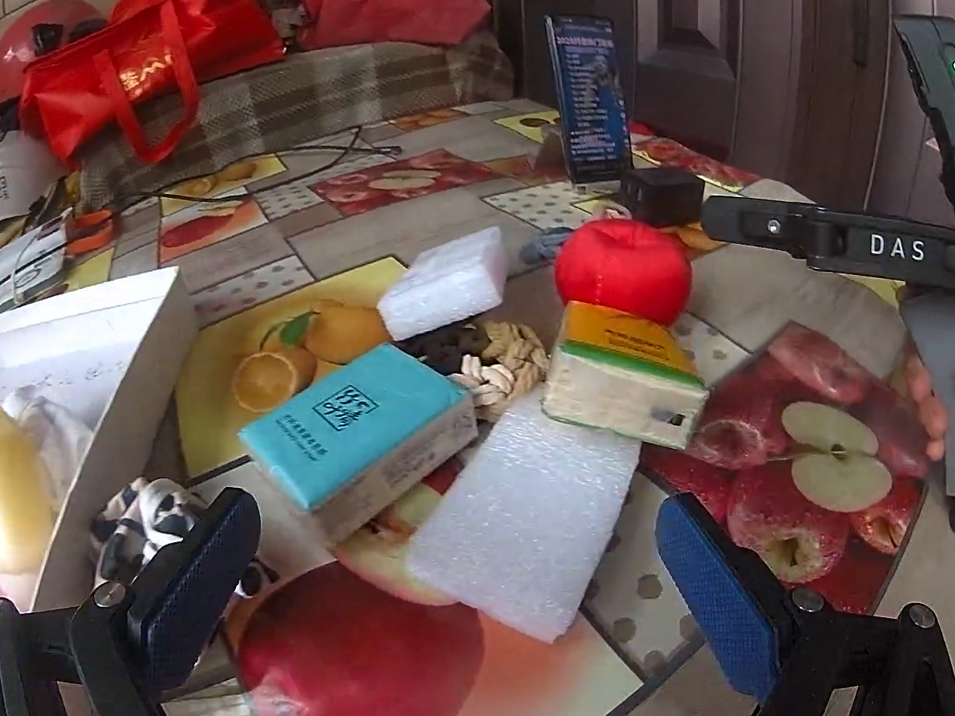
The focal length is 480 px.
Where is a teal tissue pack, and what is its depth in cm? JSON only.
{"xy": [362, 432], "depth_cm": 15.5}
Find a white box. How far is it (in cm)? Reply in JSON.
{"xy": [152, 354], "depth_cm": 19.4}
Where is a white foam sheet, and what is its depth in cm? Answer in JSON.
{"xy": [534, 503], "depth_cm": 14.0}
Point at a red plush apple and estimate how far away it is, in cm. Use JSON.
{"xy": [623, 273], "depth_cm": 20.3}
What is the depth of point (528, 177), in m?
0.427
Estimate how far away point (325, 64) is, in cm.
60.6
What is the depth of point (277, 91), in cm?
59.8
